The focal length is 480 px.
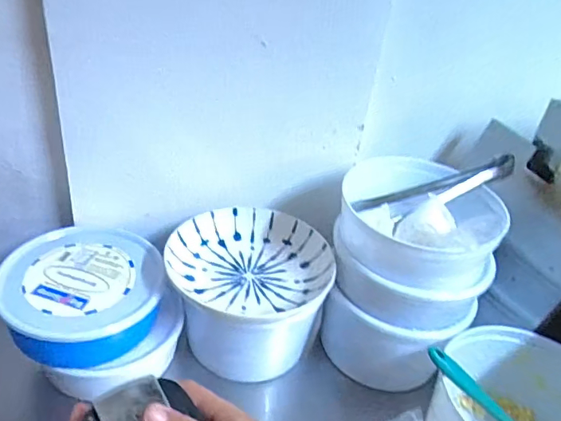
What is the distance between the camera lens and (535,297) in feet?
2.19

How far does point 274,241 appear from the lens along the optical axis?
710 mm

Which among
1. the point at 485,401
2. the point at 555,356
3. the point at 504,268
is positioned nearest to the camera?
the point at 485,401

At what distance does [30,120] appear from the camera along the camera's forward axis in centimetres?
64.0

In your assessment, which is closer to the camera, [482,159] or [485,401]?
[485,401]

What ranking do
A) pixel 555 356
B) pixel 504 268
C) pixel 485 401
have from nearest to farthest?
pixel 485 401 < pixel 555 356 < pixel 504 268

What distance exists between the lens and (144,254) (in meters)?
0.66

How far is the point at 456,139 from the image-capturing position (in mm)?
831

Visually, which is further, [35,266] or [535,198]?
[535,198]

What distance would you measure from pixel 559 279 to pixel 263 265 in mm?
385

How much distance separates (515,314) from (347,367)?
24.7 centimetres

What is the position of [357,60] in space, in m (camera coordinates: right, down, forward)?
(0.105, -0.207, 0.664)

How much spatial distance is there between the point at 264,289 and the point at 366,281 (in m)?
0.13

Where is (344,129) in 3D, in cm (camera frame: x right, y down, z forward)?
(9.4, -12.0, 71.1)

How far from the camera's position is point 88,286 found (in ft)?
1.97

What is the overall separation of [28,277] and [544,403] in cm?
69.0

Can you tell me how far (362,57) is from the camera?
0.66 metres

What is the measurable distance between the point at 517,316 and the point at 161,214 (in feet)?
1.75

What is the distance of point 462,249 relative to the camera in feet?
1.77

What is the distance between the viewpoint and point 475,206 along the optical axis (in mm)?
626

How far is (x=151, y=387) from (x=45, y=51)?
437mm

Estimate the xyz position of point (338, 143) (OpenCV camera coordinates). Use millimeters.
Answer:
(86, -101, 718)
